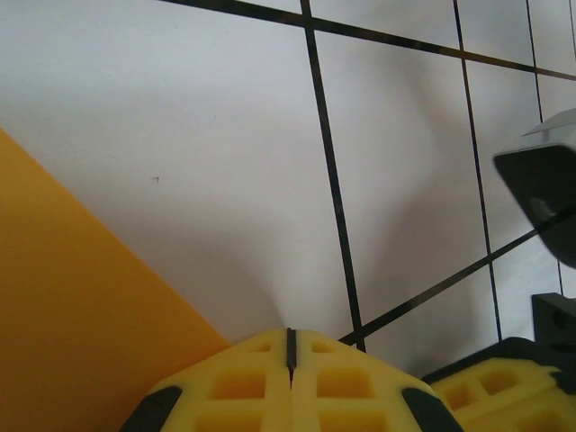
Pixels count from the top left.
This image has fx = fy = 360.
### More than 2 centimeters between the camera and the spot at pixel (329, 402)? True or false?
True.

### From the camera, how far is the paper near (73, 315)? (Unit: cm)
6.6 centimeters.

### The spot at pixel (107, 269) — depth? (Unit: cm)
7.0 centimeters.

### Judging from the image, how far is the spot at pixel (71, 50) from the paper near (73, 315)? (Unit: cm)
5.2 centimeters.

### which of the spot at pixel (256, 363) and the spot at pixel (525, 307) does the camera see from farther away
The spot at pixel (525, 307).

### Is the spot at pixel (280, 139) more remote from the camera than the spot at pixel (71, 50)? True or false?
True.

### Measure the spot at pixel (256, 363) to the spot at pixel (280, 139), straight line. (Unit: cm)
5.9 centimeters.

